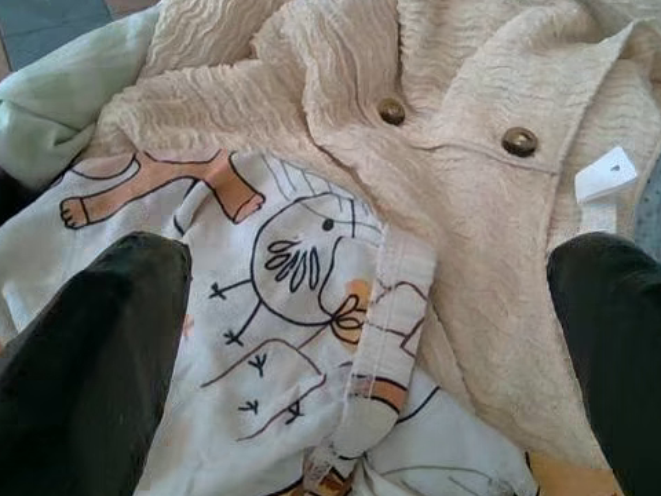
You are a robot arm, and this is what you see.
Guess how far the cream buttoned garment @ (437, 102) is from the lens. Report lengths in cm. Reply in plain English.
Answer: About 25.5 cm from the camera.
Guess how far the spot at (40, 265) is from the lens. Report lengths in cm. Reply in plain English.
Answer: About 20.0 cm from the camera.
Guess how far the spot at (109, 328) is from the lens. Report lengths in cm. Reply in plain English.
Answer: About 6.9 cm from the camera.
